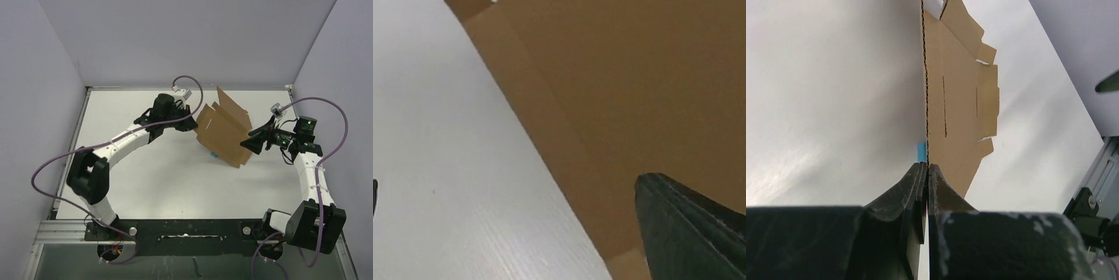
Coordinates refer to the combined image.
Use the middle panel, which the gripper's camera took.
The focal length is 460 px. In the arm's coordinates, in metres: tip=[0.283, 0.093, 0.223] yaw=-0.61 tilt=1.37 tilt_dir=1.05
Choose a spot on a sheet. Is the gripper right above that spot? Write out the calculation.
Sheet: at (666, 45)
Spot straight below the gripper: (633, 276)
Error right in the image ≈ 0.054 m
Error up in the image ≈ 0.105 m
Image right, in the arm's axes = (cos(yaw), sin(yaw)) = (cos(-0.61), sin(-0.61)) = (0.820, -0.573)
Image up, in the arm's axes = (-sin(yaw), cos(yaw)) = (0.573, 0.820)
Move = error right · image right + error up · image up = 0.054 · (0.820, -0.573) + 0.105 · (0.573, 0.820) = (0.104, 0.055) m
Goal = tip + move = (0.283, 0.093) + (0.104, 0.055) = (0.387, 0.148) m
Distance to move = √(0.104² + 0.055²) = 0.118 m
Lined up (within 0.02 m)? 0.118 ≥ 0.02, so no
